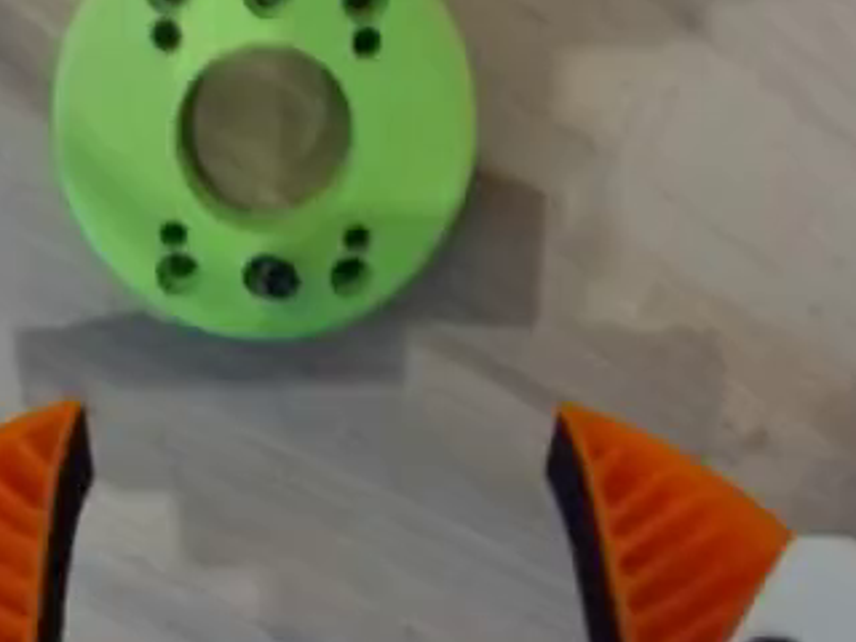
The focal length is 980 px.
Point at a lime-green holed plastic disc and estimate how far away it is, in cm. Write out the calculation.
Location: (279, 274)
Opposite edges: (57, 145), (474, 145)
Apparent span = 474 - 57 = 417 px
Physical span ≈ 9.1 cm
Distance = focal length × physical span / apparent span = 980 × 9.1 / 417 = 21.4 cm
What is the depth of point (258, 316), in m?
0.229
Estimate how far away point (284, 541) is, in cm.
27.6
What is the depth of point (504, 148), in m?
0.234
